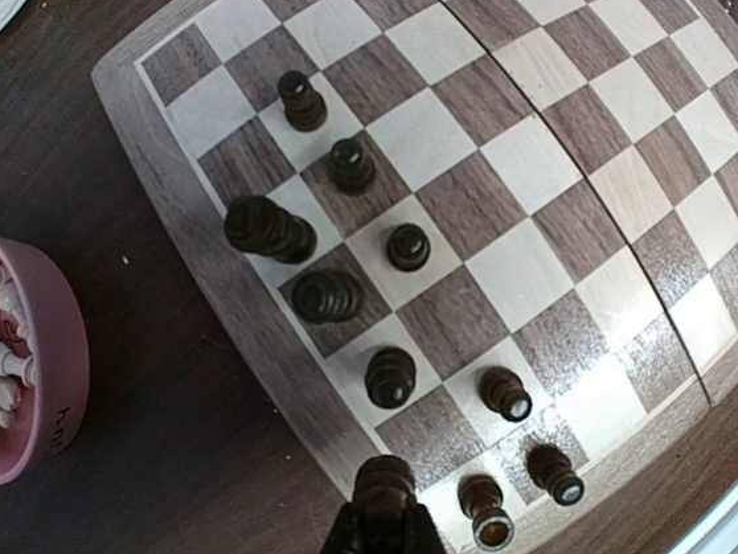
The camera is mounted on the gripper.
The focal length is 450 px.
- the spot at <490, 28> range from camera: 15.7 cm
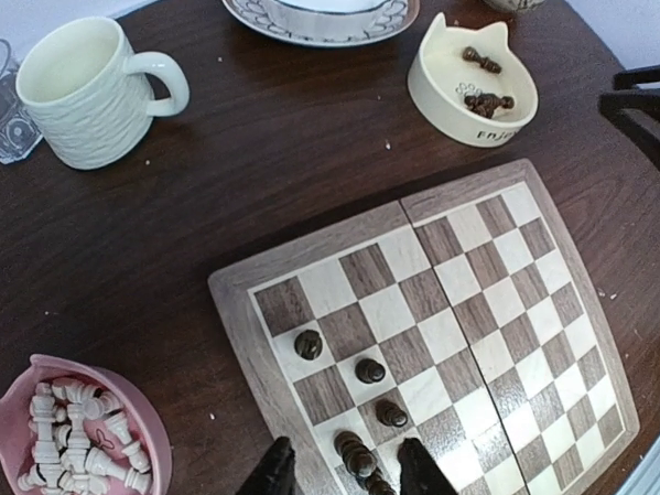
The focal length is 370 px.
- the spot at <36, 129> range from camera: 25.5 cm
